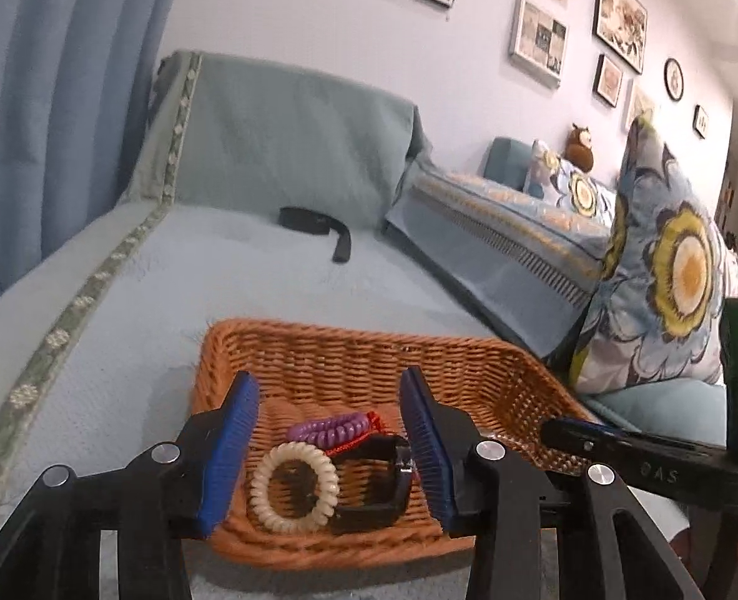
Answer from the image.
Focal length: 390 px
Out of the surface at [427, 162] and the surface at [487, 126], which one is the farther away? the surface at [487, 126]
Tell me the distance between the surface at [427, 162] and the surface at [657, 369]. about 90.1 cm
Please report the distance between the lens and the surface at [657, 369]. about 42.1 cm
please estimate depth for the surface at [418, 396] about 10.2 cm
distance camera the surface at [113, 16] about 45.5 cm
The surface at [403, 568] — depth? about 18.8 cm
